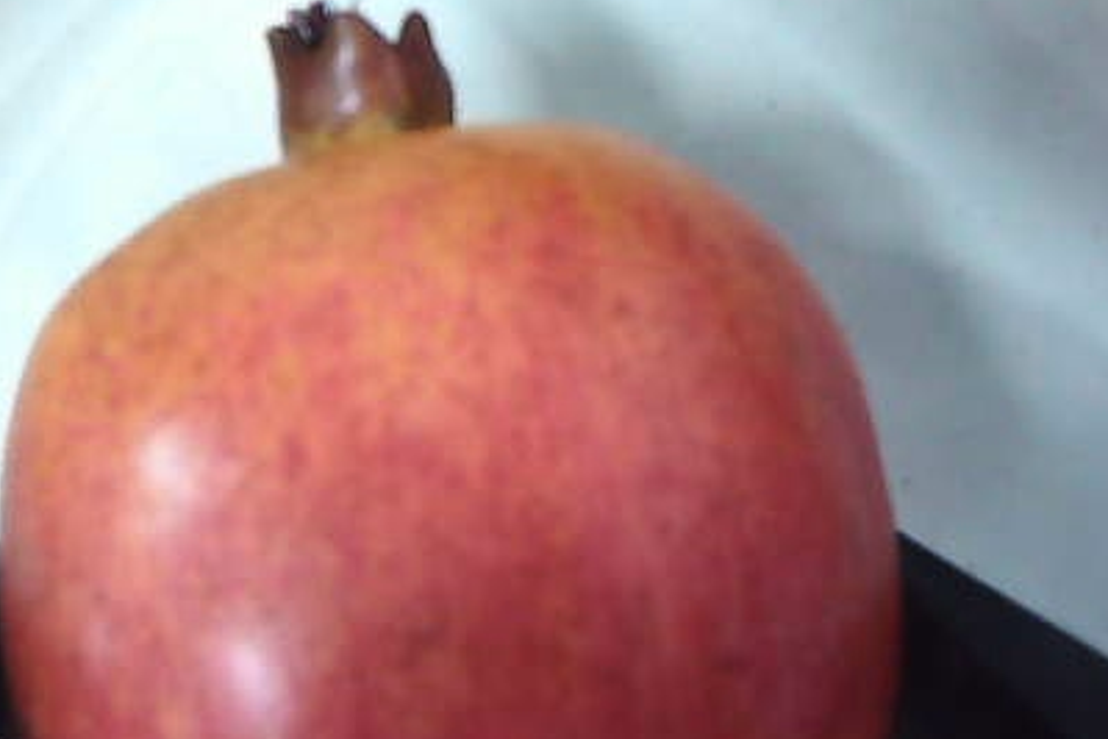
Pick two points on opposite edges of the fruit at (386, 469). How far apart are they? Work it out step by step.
Real size: about 6.5 cm
Opposite edges: (6, 469), (878, 469)
Size in the image = 878 - 6 = 872 px
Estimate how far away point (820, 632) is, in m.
0.084
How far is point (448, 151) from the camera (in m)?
0.094
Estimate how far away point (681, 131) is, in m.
0.147
